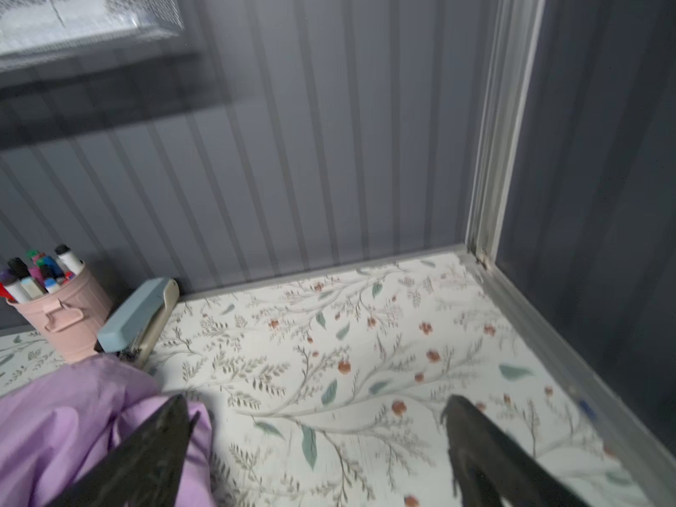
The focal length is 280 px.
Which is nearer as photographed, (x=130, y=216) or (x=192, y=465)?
(x=192, y=465)

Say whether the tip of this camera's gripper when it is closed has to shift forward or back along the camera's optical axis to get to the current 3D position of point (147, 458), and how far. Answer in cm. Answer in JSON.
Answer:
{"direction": "back", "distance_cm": 3.1}

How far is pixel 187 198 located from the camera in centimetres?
43.1

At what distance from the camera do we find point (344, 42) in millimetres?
354

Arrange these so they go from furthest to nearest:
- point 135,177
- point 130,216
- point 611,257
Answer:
1. point 130,216
2. point 135,177
3. point 611,257

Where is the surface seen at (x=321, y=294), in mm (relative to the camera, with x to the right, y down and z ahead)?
(-29, 60, 452)

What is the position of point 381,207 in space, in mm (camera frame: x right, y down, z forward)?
(71, -73, 483)

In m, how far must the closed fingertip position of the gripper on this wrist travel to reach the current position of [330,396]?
0.248

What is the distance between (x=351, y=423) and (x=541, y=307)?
315 millimetres

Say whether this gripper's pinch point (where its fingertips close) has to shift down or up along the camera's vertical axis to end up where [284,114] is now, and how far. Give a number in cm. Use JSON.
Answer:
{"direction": "up", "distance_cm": 23.0}

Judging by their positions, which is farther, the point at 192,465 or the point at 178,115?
the point at 178,115

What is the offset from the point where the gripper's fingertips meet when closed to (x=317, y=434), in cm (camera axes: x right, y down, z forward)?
(-1.6, 12.4, 19.8)

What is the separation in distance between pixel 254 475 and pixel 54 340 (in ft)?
1.137

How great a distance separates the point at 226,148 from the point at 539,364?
18.28 inches

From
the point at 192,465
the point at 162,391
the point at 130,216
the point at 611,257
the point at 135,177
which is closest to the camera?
the point at 192,465

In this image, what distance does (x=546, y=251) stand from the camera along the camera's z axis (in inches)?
15.57

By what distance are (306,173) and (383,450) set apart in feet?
1.128

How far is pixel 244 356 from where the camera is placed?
378mm

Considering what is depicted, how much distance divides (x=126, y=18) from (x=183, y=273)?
0.372 meters

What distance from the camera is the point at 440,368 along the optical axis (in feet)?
1.098

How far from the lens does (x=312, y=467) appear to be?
272 millimetres

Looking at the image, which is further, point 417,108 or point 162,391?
point 417,108

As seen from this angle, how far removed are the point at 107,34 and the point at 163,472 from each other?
0.305 meters

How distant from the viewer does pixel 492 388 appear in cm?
31.1

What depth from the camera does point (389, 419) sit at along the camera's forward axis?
11.71 inches

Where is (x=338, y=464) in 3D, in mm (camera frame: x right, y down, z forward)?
(-1, 185, 272)

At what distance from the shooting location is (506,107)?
0.399 m
